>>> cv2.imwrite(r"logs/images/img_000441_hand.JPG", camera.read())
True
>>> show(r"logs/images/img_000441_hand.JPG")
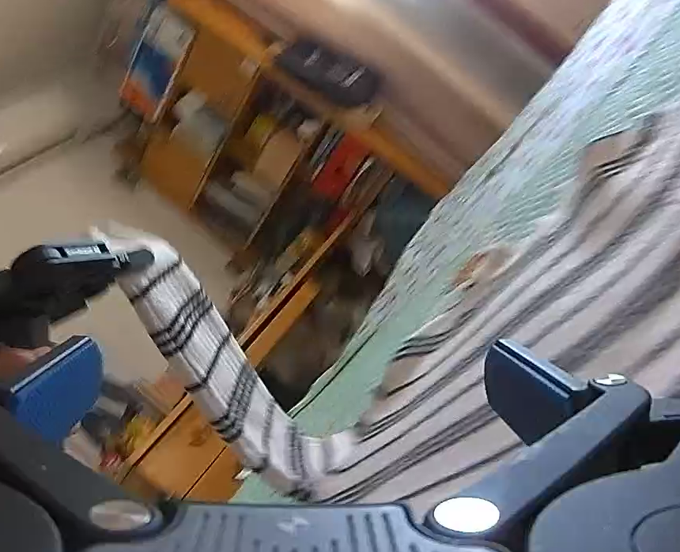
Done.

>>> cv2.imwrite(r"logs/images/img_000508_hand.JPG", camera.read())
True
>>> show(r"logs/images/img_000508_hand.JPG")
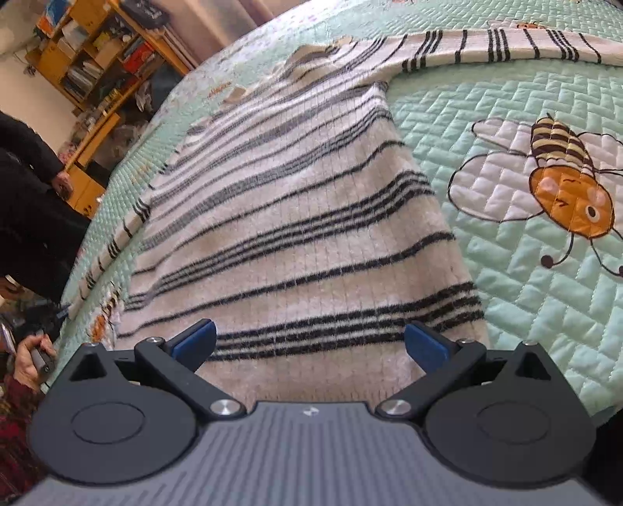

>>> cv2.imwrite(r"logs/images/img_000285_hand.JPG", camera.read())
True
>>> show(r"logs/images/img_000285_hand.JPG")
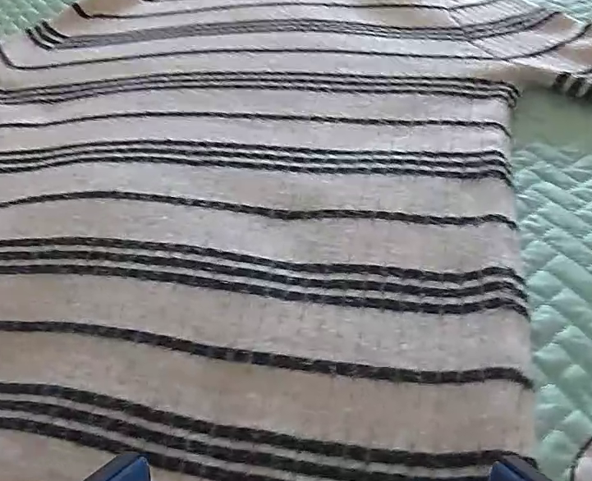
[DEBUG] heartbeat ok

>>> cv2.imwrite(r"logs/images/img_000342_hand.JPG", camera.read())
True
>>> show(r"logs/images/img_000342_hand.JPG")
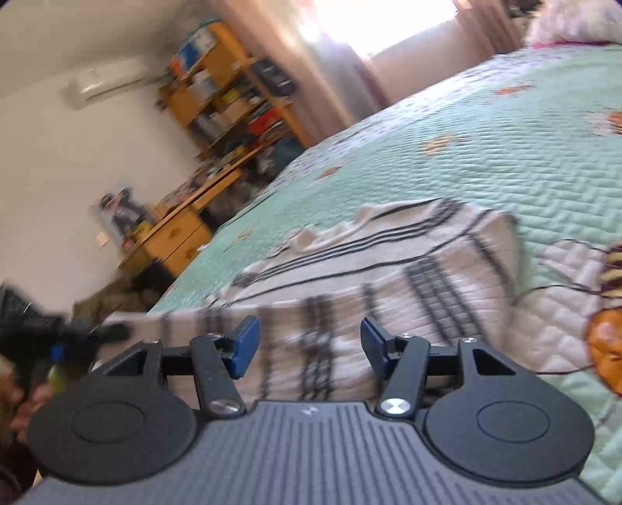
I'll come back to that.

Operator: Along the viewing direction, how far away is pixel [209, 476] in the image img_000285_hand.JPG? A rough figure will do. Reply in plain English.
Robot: Pixel [209, 476] in the image img_000285_hand.JPG sits about 0.2 meters away.
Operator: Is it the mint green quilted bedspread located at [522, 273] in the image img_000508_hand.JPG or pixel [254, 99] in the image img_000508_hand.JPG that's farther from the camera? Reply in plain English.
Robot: It's pixel [254, 99] in the image img_000508_hand.JPG.
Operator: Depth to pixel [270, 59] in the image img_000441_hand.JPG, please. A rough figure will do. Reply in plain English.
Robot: It's about 2.3 meters away.
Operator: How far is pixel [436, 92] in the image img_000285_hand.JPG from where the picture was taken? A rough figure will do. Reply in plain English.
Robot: It's about 0.4 meters away.
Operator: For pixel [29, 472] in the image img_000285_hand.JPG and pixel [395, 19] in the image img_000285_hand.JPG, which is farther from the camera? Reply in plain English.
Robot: Pixel [395, 19] in the image img_000285_hand.JPG is further.
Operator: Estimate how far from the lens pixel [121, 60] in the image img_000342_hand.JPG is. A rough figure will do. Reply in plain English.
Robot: Close to 1.9 meters.
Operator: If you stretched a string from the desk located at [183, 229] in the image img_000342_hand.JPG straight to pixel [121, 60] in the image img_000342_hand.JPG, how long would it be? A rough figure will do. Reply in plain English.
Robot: Best guess: 2.0 meters.
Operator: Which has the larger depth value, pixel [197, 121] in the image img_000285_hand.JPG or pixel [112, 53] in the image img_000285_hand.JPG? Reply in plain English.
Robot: Pixel [112, 53] in the image img_000285_hand.JPG is farther.
